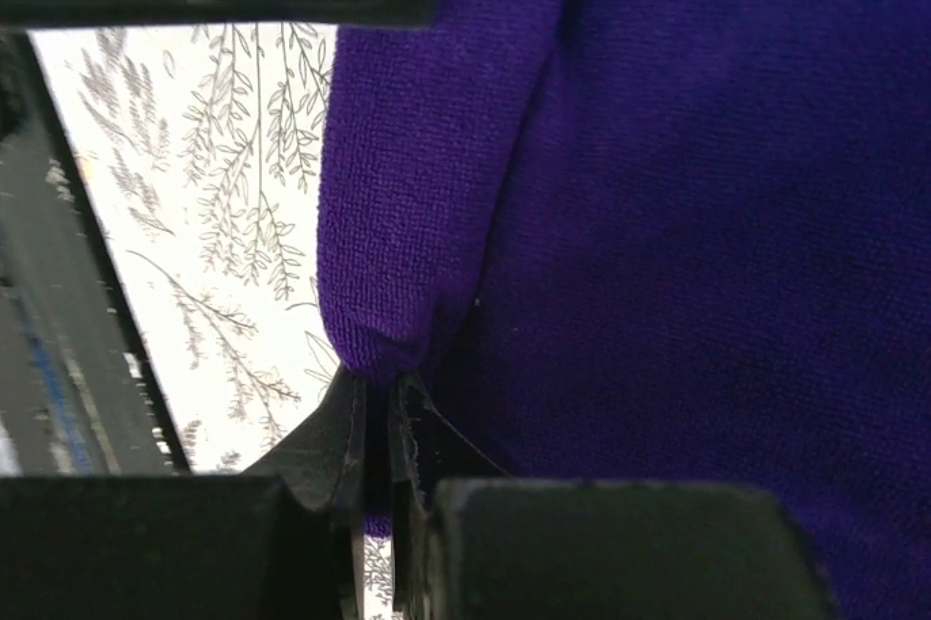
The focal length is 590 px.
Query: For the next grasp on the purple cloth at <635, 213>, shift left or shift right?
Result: right
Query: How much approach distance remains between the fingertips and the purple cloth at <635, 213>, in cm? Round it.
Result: 1
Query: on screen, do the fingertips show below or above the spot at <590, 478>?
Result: above
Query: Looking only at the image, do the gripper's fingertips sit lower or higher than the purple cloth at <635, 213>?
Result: lower
